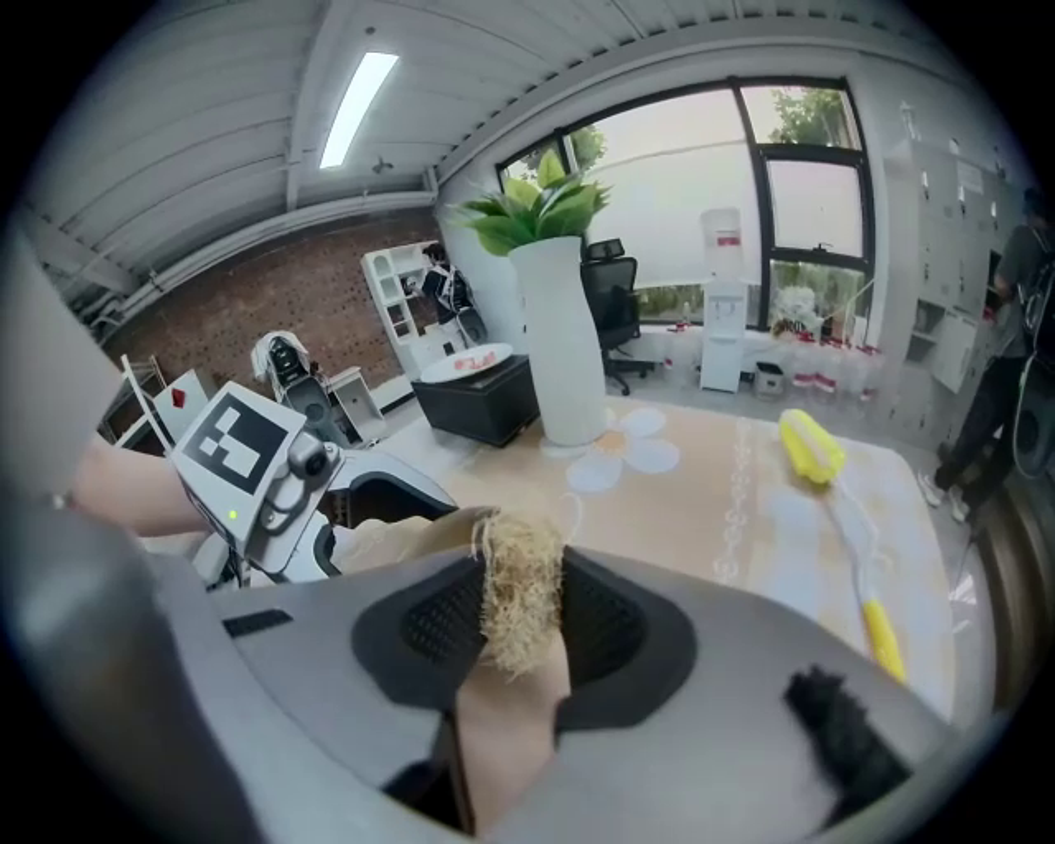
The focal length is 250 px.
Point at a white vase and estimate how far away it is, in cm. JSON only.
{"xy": [562, 335], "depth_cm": 25.7}
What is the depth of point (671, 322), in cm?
220.6
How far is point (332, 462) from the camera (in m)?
0.162
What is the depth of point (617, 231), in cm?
210.9
